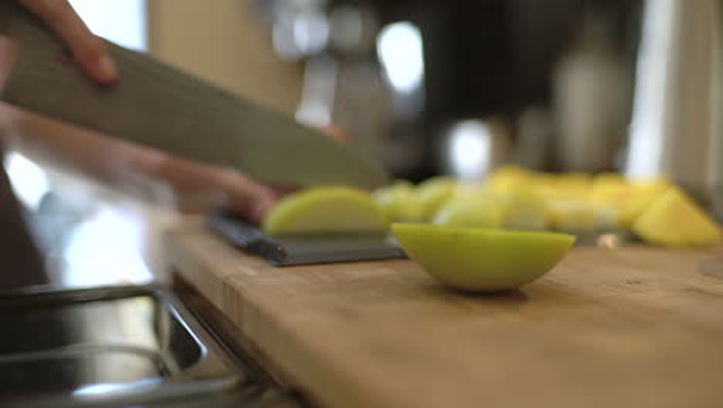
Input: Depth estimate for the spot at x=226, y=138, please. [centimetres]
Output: 49.2 centimetres.
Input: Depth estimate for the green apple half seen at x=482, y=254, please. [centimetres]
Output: 33.6 centimetres.
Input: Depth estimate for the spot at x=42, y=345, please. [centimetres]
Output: 40.7 centimetres.
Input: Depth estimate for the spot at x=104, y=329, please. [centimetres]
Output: 41.7 centimetres.
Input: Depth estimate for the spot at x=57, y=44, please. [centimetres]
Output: 41.8 centimetres.
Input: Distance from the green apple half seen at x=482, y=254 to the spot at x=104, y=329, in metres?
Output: 0.192 metres.
